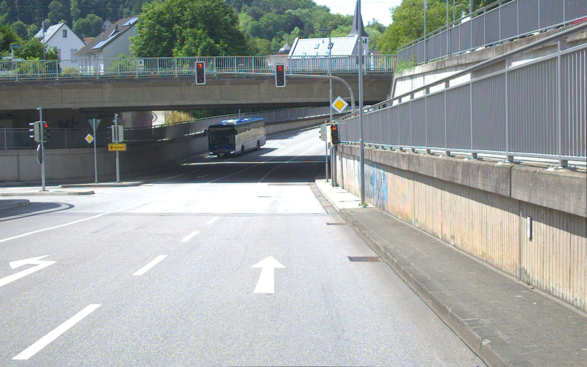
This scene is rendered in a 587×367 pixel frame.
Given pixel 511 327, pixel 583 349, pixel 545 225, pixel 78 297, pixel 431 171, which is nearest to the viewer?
pixel 583 349

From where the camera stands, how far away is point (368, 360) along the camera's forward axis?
8.15m

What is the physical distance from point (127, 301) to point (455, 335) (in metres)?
3.83

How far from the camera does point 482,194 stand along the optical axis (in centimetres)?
1449

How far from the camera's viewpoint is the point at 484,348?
26.9 feet

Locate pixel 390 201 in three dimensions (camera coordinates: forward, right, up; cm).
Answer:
(2944, 278, -61)

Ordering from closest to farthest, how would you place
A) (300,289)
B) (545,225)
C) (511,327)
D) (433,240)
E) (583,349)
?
(583,349), (511,327), (545,225), (300,289), (433,240)

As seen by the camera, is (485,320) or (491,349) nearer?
(491,349)

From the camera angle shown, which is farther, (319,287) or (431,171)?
(431,171)

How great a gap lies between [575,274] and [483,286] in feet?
6.56

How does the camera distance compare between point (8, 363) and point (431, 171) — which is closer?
point (8, 363)

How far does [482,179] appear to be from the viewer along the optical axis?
13805 millimetres

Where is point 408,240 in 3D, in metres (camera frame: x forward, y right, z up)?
(18.13, 2.03, -1.04)

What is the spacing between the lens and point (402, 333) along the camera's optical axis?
9.19 meters

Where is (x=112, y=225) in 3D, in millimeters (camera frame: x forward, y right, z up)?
(24338, -4154, -1057)

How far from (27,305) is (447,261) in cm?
597

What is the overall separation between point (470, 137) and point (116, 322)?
7716 mm

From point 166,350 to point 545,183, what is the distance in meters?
4.16

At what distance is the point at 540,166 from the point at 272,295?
11.2ft

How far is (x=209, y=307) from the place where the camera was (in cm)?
1080

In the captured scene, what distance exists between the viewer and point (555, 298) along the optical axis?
10.2m

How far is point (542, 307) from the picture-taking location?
977 centimetres

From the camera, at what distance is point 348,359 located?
8.13 meters
